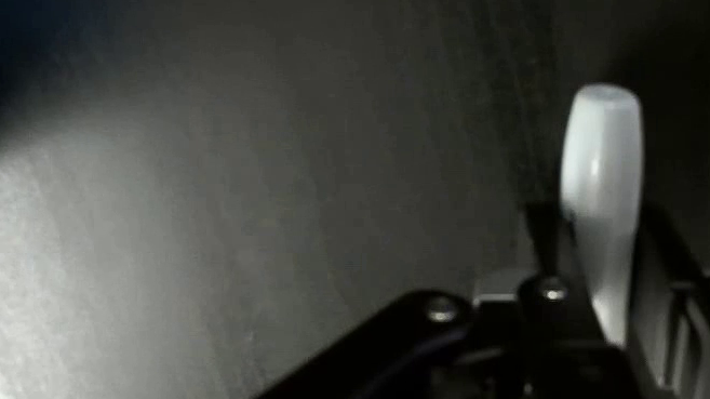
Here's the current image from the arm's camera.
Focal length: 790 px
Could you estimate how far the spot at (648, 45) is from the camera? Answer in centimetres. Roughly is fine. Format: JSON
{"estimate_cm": 16}
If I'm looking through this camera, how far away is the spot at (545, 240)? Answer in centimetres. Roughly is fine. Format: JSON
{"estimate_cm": 15}
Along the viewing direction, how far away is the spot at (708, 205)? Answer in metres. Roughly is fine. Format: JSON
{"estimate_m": 0.17}
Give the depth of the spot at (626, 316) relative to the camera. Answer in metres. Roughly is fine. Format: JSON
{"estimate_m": 0.16}
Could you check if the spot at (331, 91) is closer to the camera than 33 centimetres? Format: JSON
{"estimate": true}
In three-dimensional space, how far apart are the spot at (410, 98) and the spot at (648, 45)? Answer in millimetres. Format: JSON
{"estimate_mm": 51}
